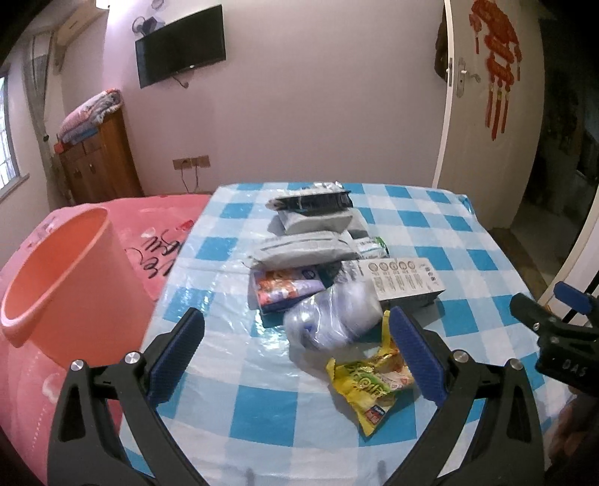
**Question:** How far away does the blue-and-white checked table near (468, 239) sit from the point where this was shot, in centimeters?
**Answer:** Approx. 35.2 cm.

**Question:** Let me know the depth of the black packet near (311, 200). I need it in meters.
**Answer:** Approx. 0.372 m.

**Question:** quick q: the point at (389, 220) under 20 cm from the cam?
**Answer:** Nope.

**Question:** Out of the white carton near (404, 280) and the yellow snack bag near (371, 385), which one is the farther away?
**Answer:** The white carton.

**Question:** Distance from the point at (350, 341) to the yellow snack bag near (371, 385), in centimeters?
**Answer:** Approx. 4.6 cm.

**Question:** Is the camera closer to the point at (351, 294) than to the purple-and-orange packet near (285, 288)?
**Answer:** Yep.

